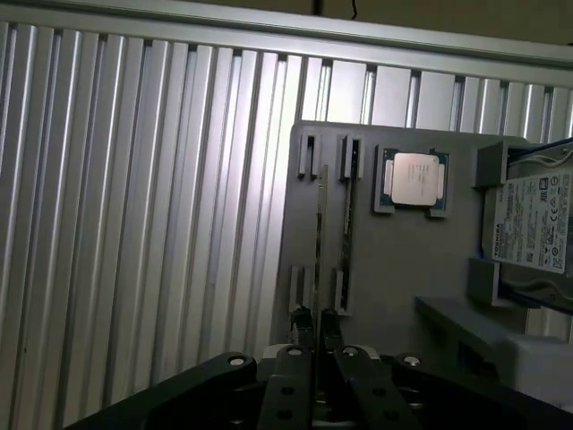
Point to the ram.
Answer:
(320, 233)

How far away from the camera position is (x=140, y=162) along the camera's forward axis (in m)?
0.309

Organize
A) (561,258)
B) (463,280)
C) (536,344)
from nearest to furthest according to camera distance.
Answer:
1. (536,344)
2. (561,258)
3. (463,280)

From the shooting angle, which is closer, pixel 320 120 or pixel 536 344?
pixel 536 344

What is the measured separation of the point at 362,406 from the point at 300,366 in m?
0.025

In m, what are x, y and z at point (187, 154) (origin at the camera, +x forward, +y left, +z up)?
(0.309, 0.086, 0.057)

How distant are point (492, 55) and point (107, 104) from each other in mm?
343

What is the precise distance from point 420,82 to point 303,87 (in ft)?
0.335

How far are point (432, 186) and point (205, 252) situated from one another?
19.8cm

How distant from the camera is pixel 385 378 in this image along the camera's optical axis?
0.295 ft

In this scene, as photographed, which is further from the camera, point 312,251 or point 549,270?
point 312,251

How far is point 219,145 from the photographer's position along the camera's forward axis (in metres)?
0.309

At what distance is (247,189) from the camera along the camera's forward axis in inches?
12.14

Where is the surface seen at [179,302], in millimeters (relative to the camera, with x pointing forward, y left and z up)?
(307, 93, -73)

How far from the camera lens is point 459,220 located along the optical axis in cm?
29.6

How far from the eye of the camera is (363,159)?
0.271 meters

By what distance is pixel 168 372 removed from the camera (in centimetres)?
30.8

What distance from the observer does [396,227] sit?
0.972 ft
